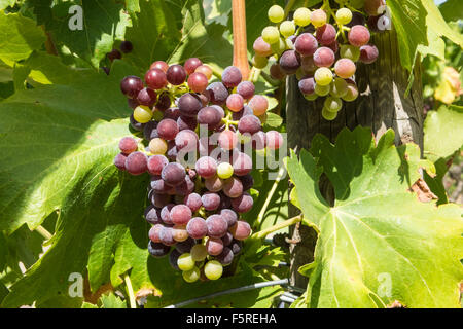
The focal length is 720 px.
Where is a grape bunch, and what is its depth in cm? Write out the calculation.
Pixel: (194, 160)
Endpoints: (188, 60), (203, 278)
Size in the image = sqrt((203 - 188)**2 + (278 - 60)**2) = 219 px
Physical size ~ 17.2 cm
Depth = focal length * physical size / size in the image = 720 * 17.2 / 219 = 56.5 cm
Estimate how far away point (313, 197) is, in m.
0.596
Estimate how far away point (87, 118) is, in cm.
62.0
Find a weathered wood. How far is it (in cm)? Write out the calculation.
Pixel: (364, 113)
Endpoints: (292, 282), (395, 35)
Size in the image = sqrt((395 - 292)**2 + (282 - 35)**2) = 268 px
Physical size ~ 22.7 cm
Depth = focal length * physical size / size in the image = 720 * 22.7 / 268 = 61.0 cm
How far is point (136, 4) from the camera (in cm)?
64.8
